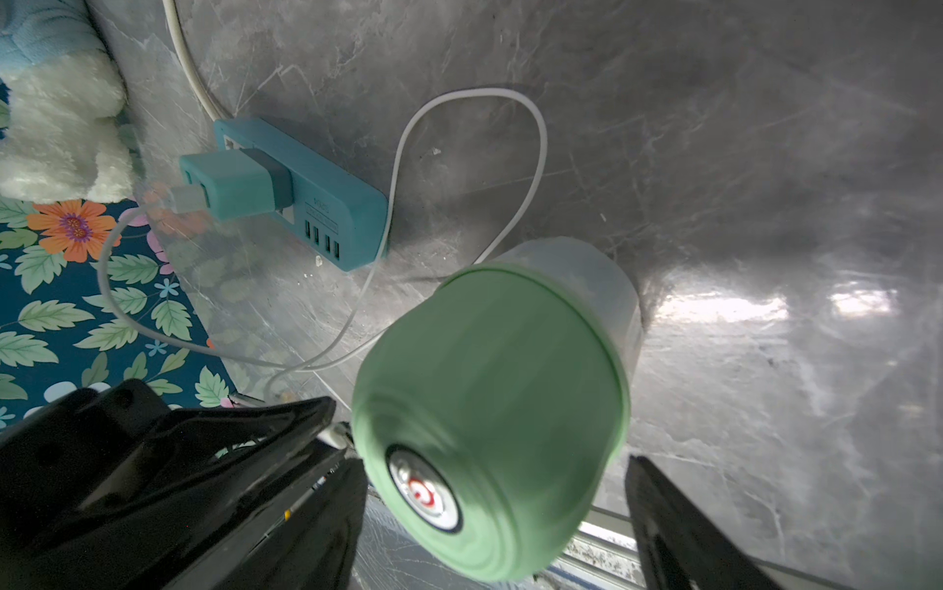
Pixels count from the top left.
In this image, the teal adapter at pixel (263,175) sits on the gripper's left.
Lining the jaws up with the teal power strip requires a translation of 100mm left and 31mm up.
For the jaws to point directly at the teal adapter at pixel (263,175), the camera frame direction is up.
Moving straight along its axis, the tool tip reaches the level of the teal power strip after 147mm.
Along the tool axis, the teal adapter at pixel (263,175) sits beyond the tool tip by 153mm.
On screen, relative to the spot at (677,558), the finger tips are higher.
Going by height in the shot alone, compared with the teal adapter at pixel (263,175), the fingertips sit lower.
